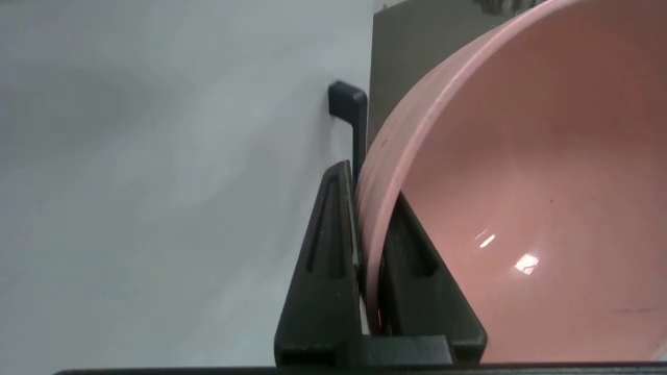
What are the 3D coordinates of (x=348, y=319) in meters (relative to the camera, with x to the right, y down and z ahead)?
(0.003, 0.025, 0.066)

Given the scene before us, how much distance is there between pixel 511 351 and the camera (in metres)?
0.138

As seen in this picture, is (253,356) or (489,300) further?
(253,356)

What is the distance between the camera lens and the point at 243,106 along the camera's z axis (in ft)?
0.499

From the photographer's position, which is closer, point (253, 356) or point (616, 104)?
point (616, 104)

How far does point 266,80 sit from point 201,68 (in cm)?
3.4

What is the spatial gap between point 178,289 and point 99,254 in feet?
0.168

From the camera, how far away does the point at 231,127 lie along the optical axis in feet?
0.499

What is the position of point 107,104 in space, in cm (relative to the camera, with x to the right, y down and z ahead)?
(-7.3, -2.9, 11.3)

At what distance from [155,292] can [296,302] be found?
0.122 m

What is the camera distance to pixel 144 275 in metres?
0.151

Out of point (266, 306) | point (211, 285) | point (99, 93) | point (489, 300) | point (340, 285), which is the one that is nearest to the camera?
point (340, 285)

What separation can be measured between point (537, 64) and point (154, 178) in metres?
0.145

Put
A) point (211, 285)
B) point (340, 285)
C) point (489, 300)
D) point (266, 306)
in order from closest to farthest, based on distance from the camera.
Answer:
point (340, 285) → point (489, 300) → point (211, 285) → point (266, 306)

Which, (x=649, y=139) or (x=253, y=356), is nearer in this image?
(x=649, y=139)

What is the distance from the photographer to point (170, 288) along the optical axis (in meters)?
0.168

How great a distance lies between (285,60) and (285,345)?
0.132 m

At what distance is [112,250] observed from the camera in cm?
13.4

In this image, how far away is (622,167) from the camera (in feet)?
0.445

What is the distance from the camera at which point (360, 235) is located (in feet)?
0.289

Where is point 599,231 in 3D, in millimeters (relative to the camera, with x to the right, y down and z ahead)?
(115, 17, 144)

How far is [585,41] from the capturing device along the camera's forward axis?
10.7 centimetres

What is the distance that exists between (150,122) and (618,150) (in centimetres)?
17.9
